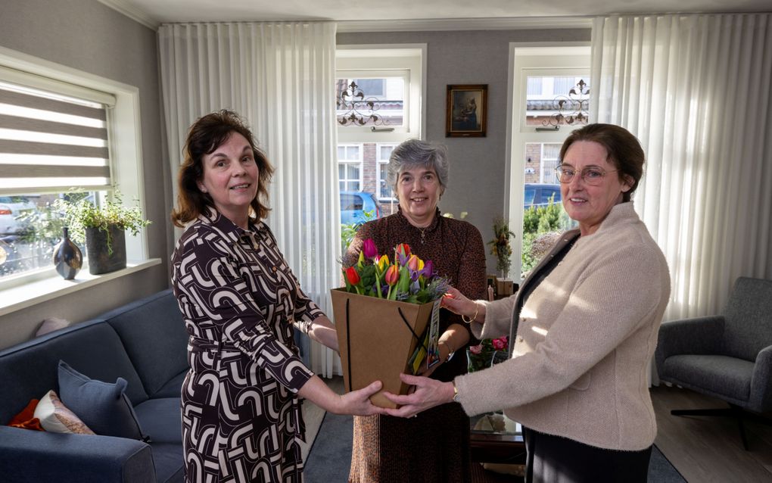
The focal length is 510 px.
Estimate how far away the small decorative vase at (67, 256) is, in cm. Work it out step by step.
Edges: (64, 226), (71, 280)
Actual span ≈ 30.6 cm
Span in the image = sqrt((71 - 64)^2 + (280 - 226)^2) = 54 px
Depth = focal length * actual span / span in the image = 510 * 30.6 / 54 = 289.0 cm
